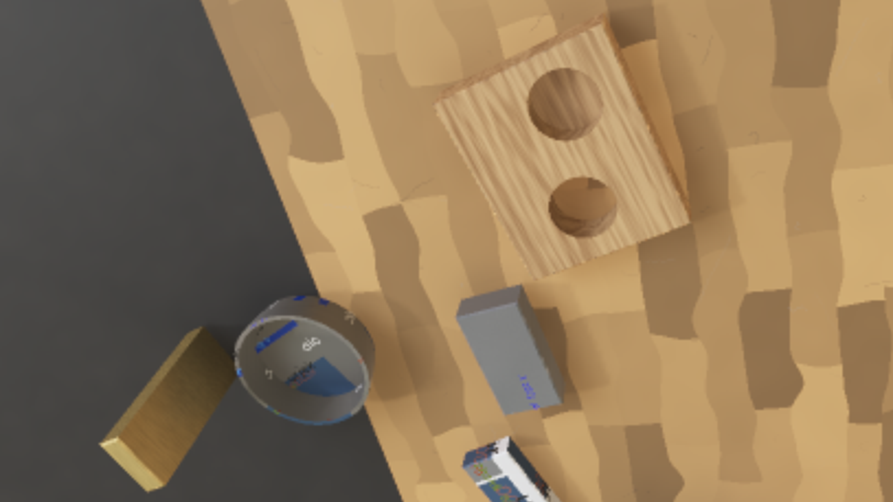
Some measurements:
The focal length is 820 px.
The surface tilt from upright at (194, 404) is 0°.
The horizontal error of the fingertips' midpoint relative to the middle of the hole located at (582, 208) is 21 mm.
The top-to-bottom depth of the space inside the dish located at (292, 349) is 15 mm.
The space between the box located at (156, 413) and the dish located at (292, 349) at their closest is 12 mm.
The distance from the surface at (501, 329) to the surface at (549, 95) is 97 mm.
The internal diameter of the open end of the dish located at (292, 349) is 56 mm.
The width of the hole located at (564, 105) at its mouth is 26 mm.
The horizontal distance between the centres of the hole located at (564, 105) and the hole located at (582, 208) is 39 mm.
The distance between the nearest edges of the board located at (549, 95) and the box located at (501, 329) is 12 mm.
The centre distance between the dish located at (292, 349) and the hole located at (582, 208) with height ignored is 145 mm.
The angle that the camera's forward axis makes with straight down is 33°.
